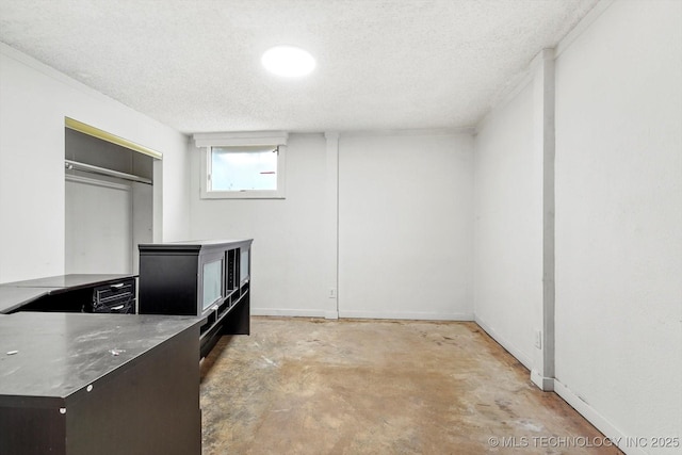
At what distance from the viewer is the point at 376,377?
8.70ft

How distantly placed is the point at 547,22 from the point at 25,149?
383cm

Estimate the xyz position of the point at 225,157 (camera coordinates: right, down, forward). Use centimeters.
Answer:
(-173, -105, 474)

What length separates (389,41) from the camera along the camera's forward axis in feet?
7.39

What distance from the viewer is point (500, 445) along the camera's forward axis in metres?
1.80

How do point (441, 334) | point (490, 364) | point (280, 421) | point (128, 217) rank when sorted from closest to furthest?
1. point (280, 421)
2. point (490, 364)
3. point (441, 334)
4. point (128, 217)

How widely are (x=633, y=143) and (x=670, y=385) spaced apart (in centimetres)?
118

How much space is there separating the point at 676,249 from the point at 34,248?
4045mm

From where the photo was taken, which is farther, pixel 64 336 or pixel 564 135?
pixel 564 135

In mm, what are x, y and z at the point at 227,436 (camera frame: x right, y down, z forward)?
(-673, 1238, 1882)

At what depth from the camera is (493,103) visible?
3.44m

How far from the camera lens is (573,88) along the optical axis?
2.18m

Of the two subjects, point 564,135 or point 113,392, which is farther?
point 564,135

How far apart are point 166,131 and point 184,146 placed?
450 millimetres

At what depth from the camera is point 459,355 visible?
3139 mm

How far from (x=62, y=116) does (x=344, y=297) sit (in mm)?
3581

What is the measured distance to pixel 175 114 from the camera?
3.73m

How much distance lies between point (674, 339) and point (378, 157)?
3.51 m

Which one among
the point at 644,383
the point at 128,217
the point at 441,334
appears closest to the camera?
the point at 644,383

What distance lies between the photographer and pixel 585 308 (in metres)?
2.03

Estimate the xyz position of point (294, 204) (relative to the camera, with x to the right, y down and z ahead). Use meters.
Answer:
(-0.67, -0.34, 4.58)

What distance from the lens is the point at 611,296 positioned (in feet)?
5.93
